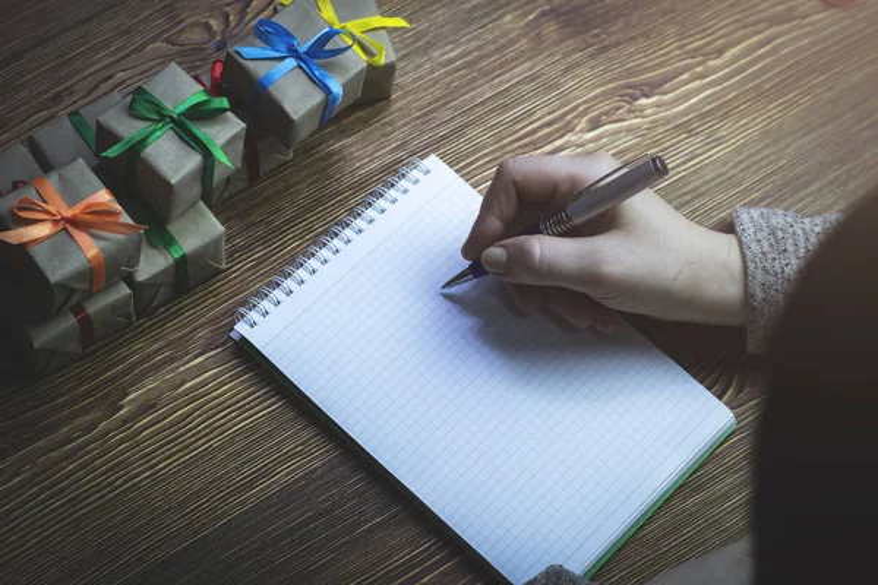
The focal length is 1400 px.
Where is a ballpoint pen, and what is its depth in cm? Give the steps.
Location: (586, 206)
Endpoints: (442, 288), (662, 160)
Apparent size = sqrt((662 - 442)^2 + (288 - 160)^2) = 255 px
Physical size ≈ 13.6 cm
Distance from the camera = focal length * physical size / apparent size = 1400 * 13.6 / 255 = 74.7 cm
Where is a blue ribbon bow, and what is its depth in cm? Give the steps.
Location: (296, 59)
Endpoints: (237, 47), (340, 84)
Apparent size = sqrt((340 - 237)^2 + (84 - 47)^2) = 109 px
Physical size ≈ 6.1 cm
Distance from the camera = focal length * physical size / apparent size = 1400 * 6.1 / 109 = 78.3 cm
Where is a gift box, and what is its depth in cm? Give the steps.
Location: (171, 142)
Endpoints: (98, 144), (243, 141)
Apparent size = sqrt((243 - 98)^2 + (144 - 141)^2) = 145 px
Physical size ≈ 7.8 cm
Distance from the camera = focal length * physical size / apparent size = 1400 * 7.8 / 145 = 75.3 cm
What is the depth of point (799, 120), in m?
0.880
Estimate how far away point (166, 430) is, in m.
0.768
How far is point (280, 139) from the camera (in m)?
0.802
